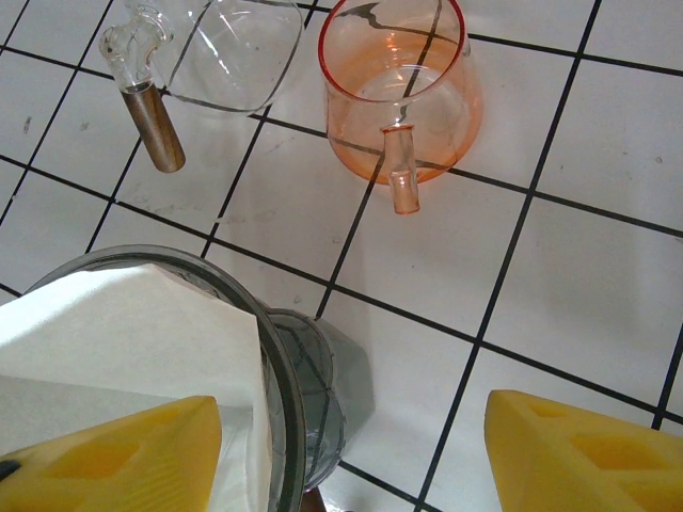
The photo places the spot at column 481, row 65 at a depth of 29.0 cm.
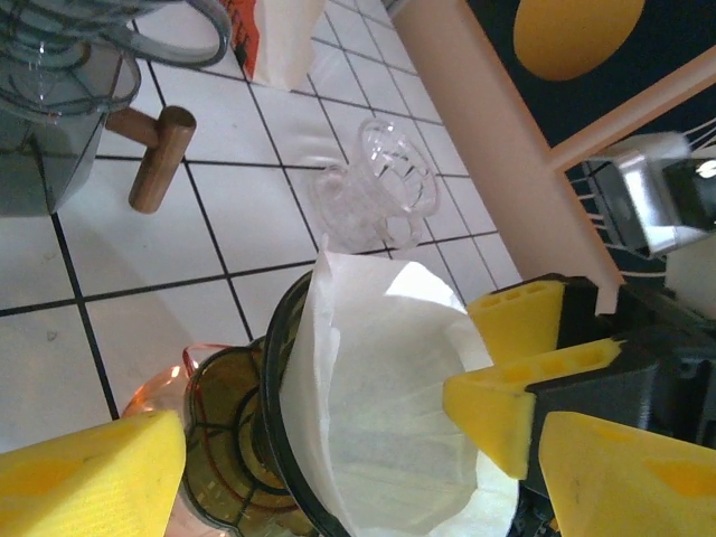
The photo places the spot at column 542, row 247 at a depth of 71.6 cm.
